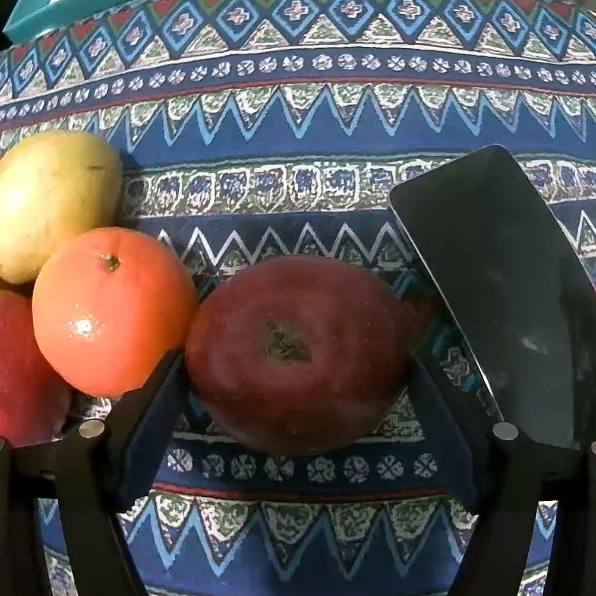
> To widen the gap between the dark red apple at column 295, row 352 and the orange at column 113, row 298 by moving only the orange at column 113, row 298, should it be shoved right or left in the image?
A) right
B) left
B
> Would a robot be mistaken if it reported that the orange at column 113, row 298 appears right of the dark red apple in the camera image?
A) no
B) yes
B
